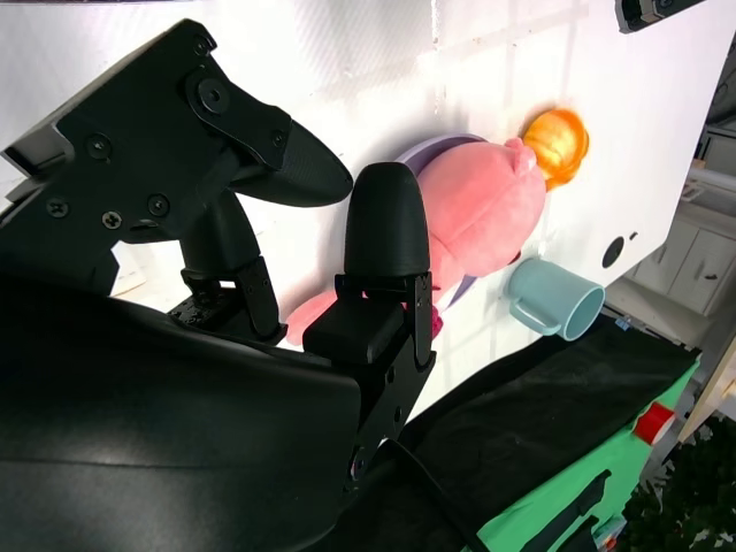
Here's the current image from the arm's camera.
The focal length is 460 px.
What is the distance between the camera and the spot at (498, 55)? Roughly 40.2 centimeters from the viewpoint.
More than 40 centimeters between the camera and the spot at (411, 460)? yes
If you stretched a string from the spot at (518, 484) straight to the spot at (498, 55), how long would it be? I'd say 73.3 centimeters.
